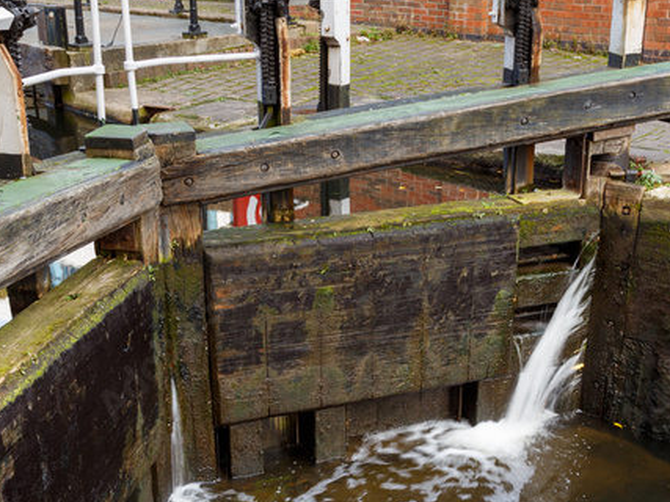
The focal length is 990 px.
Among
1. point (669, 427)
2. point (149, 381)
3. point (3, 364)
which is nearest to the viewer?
point (3, 364)

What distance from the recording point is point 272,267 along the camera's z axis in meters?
5.27

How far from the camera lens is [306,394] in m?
5.48

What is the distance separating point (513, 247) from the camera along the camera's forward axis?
5.80 m

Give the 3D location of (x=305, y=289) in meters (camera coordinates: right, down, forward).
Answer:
(-0.16, 0.21, 5.36)

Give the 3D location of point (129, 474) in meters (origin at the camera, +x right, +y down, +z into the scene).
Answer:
(-0.99, 1.08, 4.68)

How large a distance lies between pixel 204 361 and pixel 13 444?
66.5 inches

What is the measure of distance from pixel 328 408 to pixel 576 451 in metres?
1.51

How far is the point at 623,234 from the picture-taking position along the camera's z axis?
5891mm

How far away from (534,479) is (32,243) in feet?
10.1

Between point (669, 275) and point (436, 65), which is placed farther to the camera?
point (436, 65)

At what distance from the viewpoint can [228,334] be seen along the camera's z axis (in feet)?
17.3

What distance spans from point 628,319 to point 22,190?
11.9 feet

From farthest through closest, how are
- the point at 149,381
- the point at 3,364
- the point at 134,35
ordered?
the point at 134,35, the point at 149,381, the point at 3,364

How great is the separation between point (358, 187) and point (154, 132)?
11.3ft

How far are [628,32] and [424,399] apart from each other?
274 cm

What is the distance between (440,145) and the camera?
18.3 feet

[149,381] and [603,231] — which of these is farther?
[603,231]

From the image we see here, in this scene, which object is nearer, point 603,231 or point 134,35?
point 603,231

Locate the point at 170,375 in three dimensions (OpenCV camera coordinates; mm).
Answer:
(-872, 664, 5181)

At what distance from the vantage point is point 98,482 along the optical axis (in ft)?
14.2

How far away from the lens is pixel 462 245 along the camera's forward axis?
5701 millimetres

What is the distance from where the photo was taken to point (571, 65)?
10.2 meters
